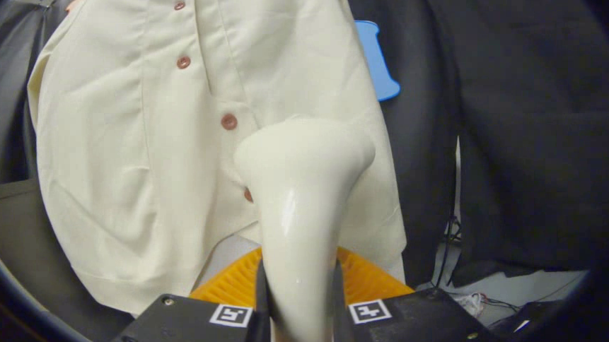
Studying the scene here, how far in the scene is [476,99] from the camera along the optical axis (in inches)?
24.38

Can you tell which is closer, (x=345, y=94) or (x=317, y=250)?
(x=317, y=250)

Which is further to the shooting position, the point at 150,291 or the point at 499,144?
the point at 499,144

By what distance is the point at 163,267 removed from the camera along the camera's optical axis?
0.544 ft

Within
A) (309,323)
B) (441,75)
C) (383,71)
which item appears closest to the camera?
(309,323)

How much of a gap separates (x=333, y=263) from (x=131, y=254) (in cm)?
18.8

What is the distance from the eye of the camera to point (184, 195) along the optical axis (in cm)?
17.1

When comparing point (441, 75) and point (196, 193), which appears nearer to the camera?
point (196, 193)

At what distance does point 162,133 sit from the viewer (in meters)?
0.17

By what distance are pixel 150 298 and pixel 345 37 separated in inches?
15.08

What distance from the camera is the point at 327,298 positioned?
10.3cm

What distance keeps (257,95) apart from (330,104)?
0.227ft

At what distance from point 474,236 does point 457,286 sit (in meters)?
0.54

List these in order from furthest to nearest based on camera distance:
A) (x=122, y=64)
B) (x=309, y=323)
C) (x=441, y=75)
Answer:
1. (x=441, y=75)
2. (x=122, y=64)
3. (x=309, y=323)

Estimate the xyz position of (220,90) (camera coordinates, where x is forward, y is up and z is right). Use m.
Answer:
(0.185, 0.081, -0.075)

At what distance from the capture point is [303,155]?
0.415 ft

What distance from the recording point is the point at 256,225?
0.19m

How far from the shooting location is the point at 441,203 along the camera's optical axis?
0.81 metres

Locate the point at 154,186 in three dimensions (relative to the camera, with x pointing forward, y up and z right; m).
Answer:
(0.168, -0.019, -0.127)

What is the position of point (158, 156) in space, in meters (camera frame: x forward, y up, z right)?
(0.168, 0.011, -0.123)

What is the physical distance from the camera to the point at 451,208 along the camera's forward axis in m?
0.87

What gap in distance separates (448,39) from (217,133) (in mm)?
952

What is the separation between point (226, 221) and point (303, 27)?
9.32 inches
